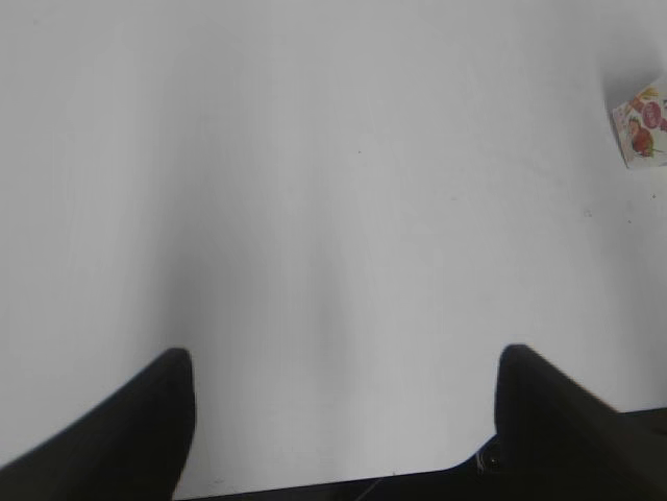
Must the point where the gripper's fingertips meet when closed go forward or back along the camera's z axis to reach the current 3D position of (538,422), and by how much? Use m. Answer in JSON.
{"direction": "back", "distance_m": 0.022}

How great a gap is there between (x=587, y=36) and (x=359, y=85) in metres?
0.209

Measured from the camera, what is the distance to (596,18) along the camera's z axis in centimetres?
46.4

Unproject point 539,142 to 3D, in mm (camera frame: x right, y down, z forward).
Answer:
(174, -77, 437)

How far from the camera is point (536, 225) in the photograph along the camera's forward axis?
0.421 meters

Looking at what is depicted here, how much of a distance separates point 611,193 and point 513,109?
10.7 cm

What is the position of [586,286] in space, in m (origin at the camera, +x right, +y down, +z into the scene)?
(0.201, 0.042, 0.411)

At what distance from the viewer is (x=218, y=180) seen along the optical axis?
42.5cm

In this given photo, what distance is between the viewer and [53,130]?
431 millimetres

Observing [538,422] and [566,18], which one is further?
[566,18]

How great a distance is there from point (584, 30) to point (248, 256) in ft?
1.169

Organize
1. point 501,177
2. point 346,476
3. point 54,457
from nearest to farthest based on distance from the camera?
point 54,457, point 346,476, point 501,177

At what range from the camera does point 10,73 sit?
442mm

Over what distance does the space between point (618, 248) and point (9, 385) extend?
484mm

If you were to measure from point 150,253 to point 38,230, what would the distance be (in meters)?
0.092

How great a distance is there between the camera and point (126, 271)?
0.407m

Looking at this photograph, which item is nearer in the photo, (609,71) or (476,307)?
(476,307)

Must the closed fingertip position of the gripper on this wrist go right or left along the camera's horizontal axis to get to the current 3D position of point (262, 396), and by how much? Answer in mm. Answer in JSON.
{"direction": "left", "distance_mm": 57}

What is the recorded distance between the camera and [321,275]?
1.341 feet

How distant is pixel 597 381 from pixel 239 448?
0.275 meters

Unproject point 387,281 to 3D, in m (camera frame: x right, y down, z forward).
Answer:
(0.043, 0.038, 0.408)

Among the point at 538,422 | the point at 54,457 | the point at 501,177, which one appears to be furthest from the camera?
the point at 501,177

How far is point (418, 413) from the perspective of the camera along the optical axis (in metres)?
0.387

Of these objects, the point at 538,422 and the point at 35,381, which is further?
the point at 35,381

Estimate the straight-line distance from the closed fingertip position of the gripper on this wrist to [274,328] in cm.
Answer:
28.6

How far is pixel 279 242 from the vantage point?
0.414m

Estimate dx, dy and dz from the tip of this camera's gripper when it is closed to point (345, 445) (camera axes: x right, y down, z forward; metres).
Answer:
(0.006, 0.121, 0.261)
